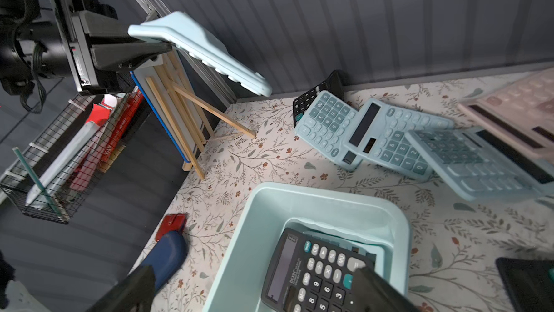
(1) If y grows downward from the top of the photo, does the black calculator at (306, 290) have a smaller y than the blue calculator at (352, 135)?
A) no
B) yes
Solution: A
(2) Pushing a blind up over this picture from the bottom, which disappears first: the black calculator at (306, 290) or the blue calculator at (352, 135)?
A) the black calculator
B) the blue calculator
Solution: A
